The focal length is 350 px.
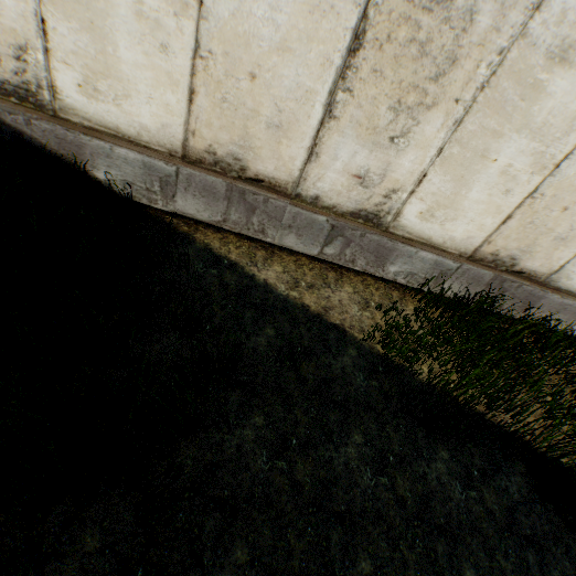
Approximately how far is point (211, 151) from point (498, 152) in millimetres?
2957

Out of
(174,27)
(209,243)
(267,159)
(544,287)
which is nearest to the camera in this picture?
(174,27)

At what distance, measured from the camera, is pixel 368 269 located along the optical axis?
4.79 m

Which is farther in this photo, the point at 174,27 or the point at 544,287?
the point at 544,287

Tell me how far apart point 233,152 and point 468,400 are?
3748mm

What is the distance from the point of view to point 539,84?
3.10 meters

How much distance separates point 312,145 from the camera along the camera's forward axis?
12.0ft

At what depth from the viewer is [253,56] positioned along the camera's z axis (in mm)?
3167

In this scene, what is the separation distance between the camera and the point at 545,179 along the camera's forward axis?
3.71 metres

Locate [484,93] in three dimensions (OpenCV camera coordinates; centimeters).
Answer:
(179, -176, 319)

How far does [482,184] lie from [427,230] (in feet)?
2.50

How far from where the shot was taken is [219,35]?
3084 millimetres

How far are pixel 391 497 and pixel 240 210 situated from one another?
3.40 m

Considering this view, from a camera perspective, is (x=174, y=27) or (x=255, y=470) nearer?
(x=255, y=470)

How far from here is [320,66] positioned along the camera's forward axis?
10.4 ft

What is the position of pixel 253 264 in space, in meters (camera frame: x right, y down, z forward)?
(-0.43, -0.29, 4.47)

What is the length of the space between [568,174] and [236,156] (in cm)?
353

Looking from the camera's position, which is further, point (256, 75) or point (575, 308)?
point (575, 308)

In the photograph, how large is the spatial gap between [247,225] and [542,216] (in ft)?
11.5

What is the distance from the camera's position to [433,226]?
425cm

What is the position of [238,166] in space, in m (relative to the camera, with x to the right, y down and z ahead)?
(-0.52, -1.31, 3.91)

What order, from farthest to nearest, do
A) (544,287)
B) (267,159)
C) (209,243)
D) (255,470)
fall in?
(544,287) > (209,243) > (267,159) > (255,470)

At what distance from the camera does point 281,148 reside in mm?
3725
